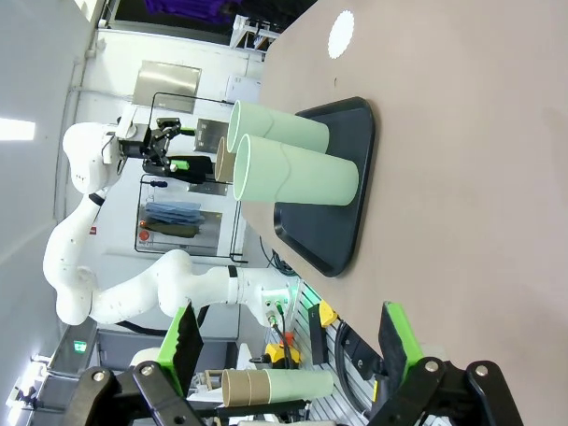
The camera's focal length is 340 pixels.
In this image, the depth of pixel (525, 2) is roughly 20 centimetres.
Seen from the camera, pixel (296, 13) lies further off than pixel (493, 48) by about 188 centimetres.
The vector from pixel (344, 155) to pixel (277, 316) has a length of 60 centimetres.
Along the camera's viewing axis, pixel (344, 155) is 50 centimetres out.
